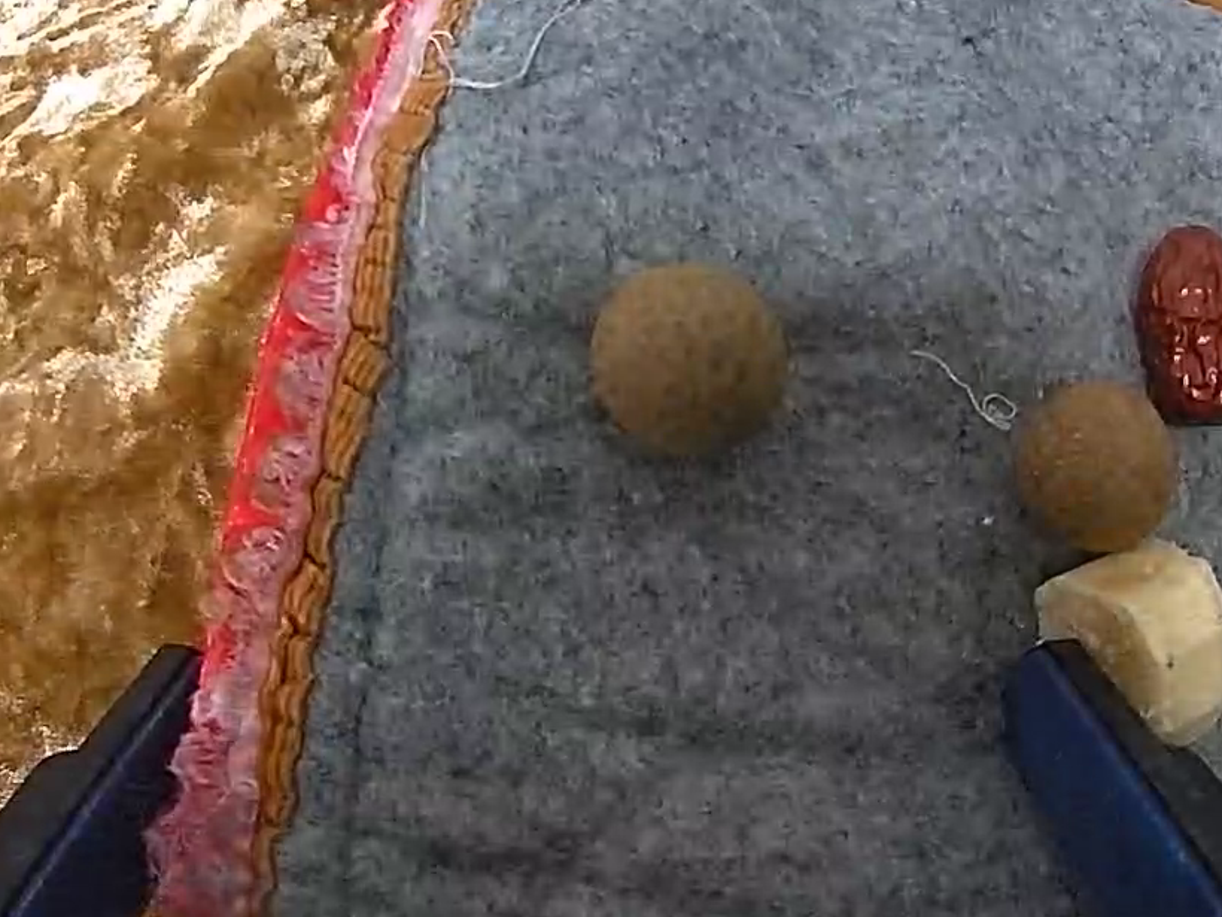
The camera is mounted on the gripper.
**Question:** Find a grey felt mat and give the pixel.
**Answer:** 811,899

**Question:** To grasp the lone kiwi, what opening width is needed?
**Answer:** Around 1 in.

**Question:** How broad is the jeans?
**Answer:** No jeans in view.

